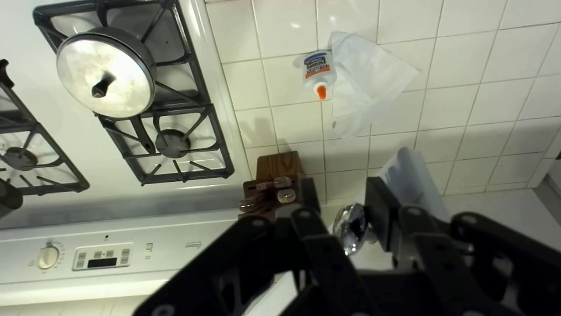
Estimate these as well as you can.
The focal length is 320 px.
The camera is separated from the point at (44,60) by 634 millimeters.
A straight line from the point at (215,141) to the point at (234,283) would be 711 millimeters long.
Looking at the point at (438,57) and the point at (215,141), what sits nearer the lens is the point at (438,57).
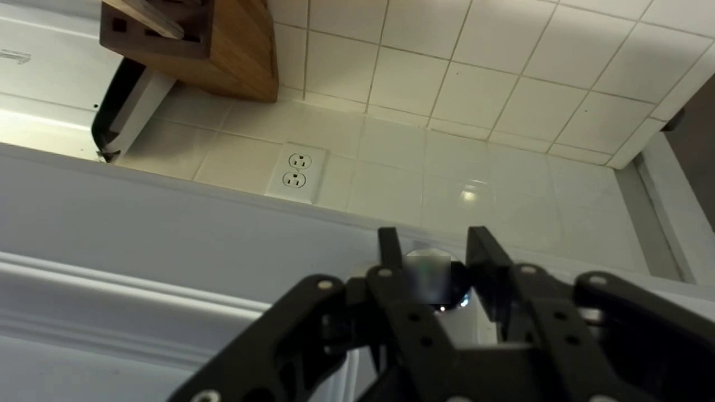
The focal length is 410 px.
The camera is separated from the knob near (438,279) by 163 millimeters.
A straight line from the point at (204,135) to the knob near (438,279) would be 581 millimeters long.
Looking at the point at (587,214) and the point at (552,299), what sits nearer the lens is the point at (552,299).
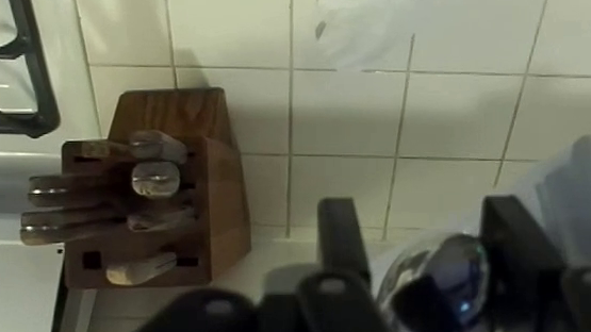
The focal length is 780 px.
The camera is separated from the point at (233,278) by 883 millimeters.
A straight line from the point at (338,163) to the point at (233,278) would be 178 millimeters long.
